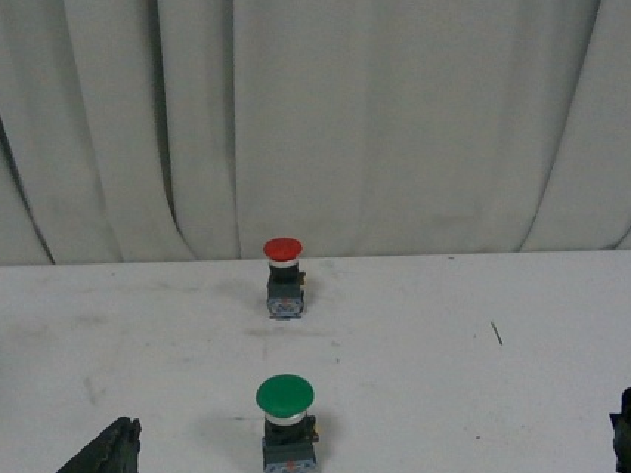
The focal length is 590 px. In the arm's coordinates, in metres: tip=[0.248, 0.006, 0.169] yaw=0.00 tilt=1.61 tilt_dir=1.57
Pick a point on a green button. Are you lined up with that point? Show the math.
Green button: pixel (285, 395)
Where the gripper would land if lowered vertically: below the picture
Offset right in the picture ≈ -0.027 m
Offset up in the picture ≈ 0.226 m
Picture right, in the arm's axes = (cos(yaw), sin(yaw)) = (cos(0.00), sin(0.00)) = (1.000, 0.000)
Picture up, in the arm's axes = (-sin(yaw), cos(yaw)) = (0.000, 1.000)
Move = offset right · picture right + offset up · picture up = -0.027 · (1.000, 0.000) + 0.226 · (0.000, 1.000) = (-0.027, 0.226) m
Target = tip + move = (0.248, 0.006) + (-0.027, 0.226) = (0.221, 0.232) m
Distance to move = √((-0.027)² + 0.226²) = 0.228 m
Lined up (within 0.02 m)? 0.228 ≥ 0.02, so no
